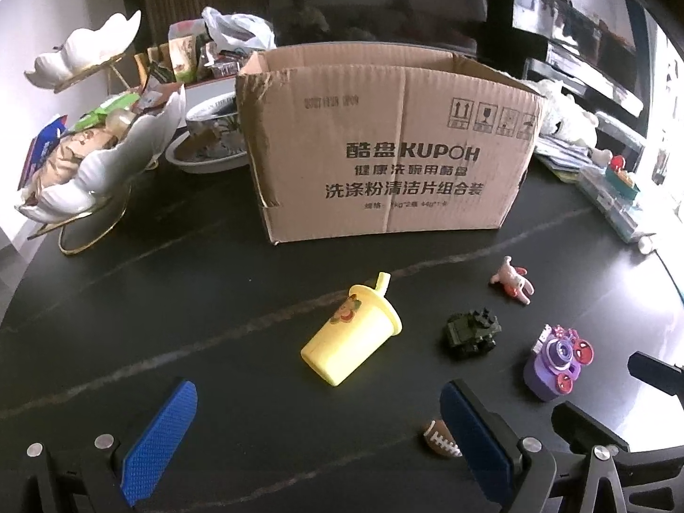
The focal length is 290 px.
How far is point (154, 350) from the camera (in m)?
0.20
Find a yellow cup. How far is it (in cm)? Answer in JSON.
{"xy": [364, 321], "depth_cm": 16.7}
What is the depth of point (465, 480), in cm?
13.6
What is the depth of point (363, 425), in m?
0.17
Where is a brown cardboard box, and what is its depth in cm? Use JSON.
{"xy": [364, 137], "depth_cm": 17.1}
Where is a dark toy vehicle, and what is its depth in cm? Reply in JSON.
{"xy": [469, 334], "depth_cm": 17.0}
